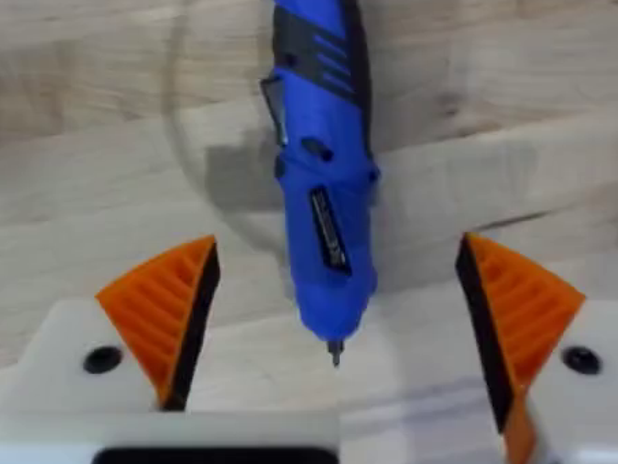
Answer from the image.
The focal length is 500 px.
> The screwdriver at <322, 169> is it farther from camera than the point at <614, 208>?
Nope.
